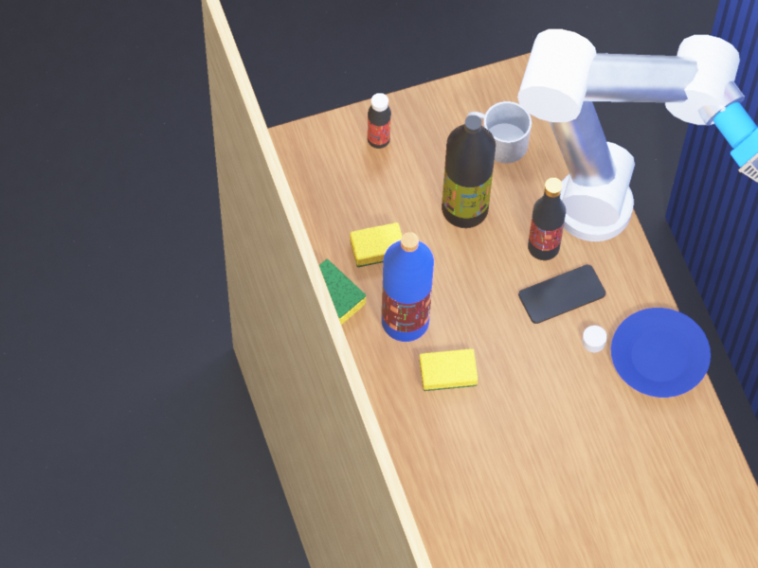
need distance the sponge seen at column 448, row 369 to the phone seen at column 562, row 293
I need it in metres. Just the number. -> 0.27
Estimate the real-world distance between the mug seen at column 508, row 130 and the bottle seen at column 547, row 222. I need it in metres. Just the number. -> 0.31
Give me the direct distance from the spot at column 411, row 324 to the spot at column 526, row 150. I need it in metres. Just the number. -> 0.46
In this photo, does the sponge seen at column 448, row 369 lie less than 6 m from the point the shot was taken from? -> Yes
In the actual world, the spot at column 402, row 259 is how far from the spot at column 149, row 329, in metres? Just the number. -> 1.38
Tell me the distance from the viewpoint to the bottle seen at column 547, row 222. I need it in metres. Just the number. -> 4.31
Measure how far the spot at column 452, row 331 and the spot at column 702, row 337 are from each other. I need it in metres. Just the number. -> 0.45
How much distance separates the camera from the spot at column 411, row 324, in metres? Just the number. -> 4.29
